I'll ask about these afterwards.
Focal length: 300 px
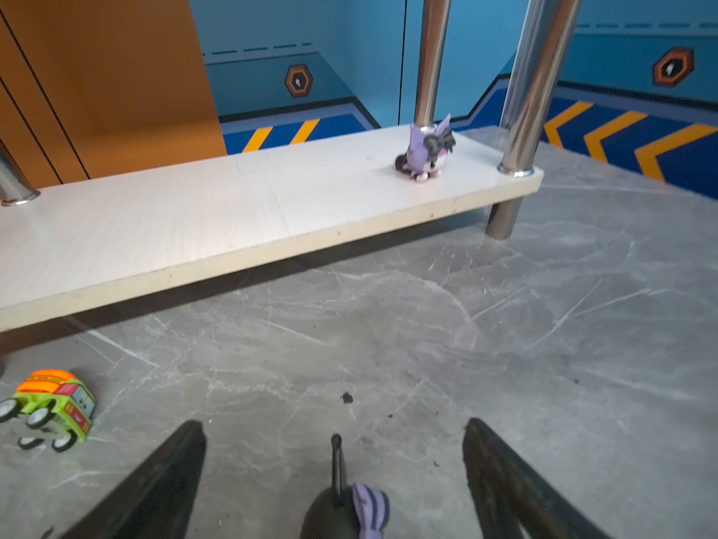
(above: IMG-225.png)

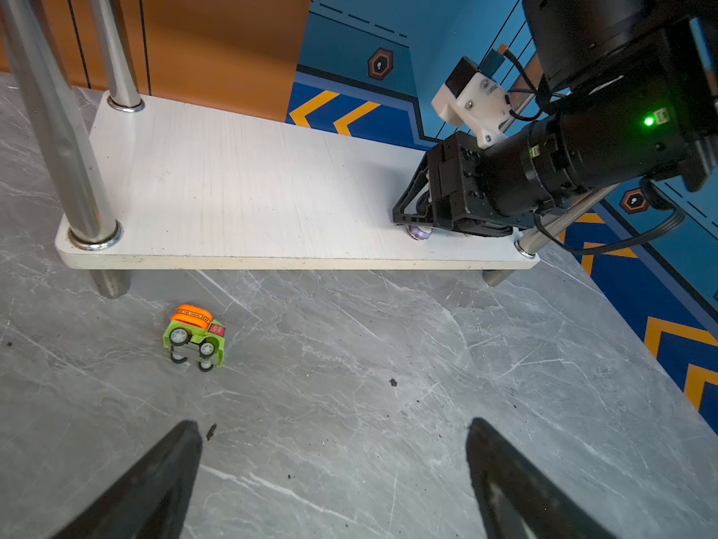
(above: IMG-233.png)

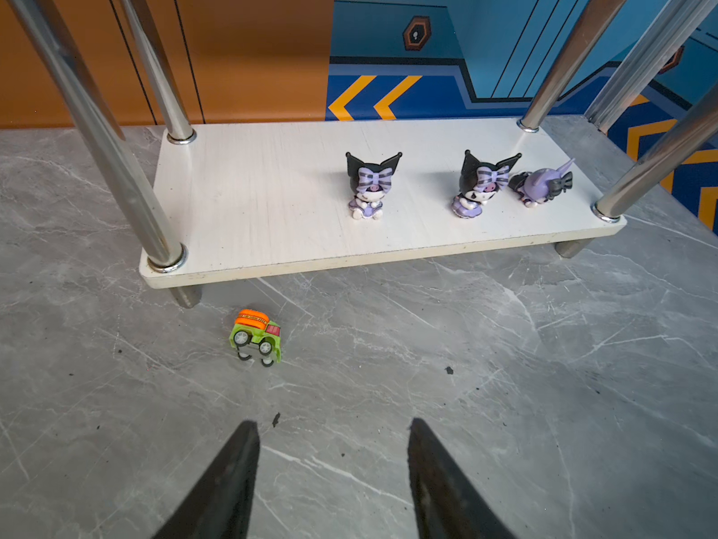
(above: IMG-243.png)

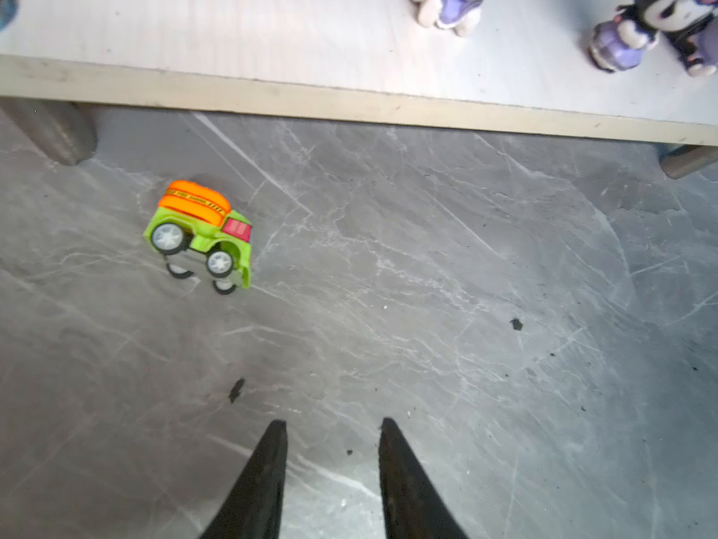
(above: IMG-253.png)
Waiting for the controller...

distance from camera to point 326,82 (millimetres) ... 118
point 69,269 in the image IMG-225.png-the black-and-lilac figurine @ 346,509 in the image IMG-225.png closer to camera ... black-and-lilac figurine @ 346,509 in the image IMG-225.png
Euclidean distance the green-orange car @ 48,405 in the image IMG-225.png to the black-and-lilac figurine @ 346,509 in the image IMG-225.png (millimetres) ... 185
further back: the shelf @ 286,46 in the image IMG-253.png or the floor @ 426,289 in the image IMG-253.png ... floor
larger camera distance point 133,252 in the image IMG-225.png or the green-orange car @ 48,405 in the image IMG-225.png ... point 133,252 in the image IMG-225.png
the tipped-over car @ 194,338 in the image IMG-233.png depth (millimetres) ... 221
